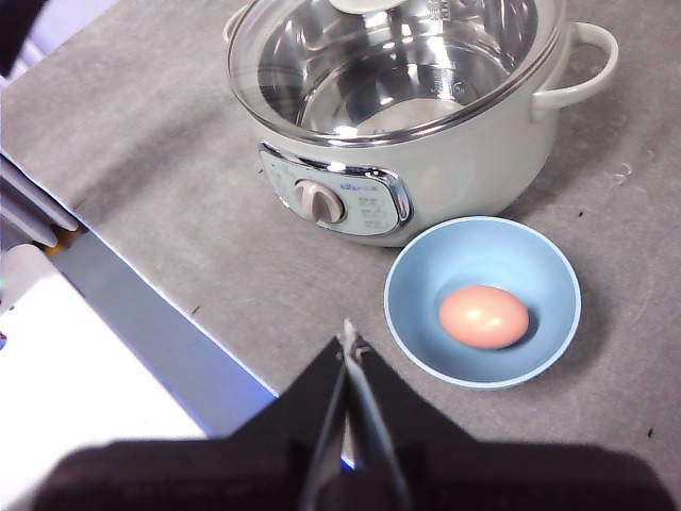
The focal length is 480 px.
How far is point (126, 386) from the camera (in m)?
0.398
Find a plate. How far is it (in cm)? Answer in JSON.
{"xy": [410, 308], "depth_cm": 34.2}
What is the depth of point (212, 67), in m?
0.605
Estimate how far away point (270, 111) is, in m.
0.336
